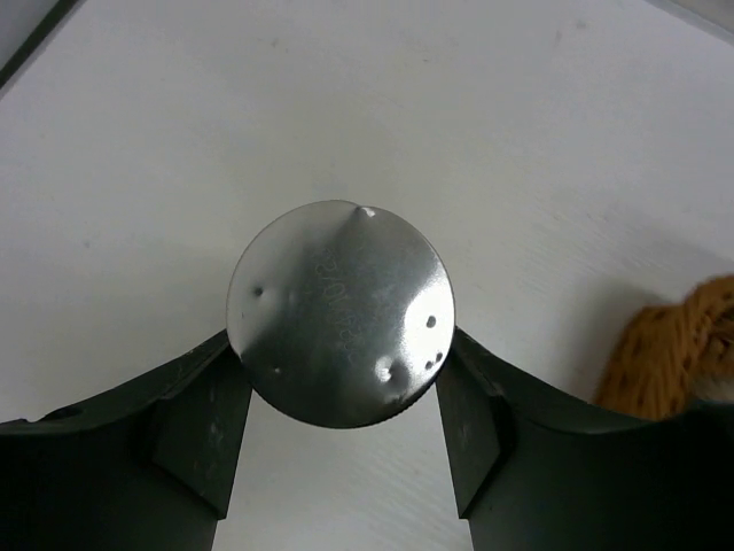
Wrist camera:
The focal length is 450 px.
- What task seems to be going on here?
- The gripper seems to be picking up or moving a round metal-topped object.
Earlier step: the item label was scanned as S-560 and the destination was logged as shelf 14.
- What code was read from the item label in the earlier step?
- The item label was read as S-560.
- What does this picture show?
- Two dark gripper fingers hold a round, dented silver metal object above a whitish surface, with part of an orange-brown woven item at the right.
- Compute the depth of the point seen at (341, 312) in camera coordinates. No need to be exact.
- ~11 centimetres.
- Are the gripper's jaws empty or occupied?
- The jaws are occupied.
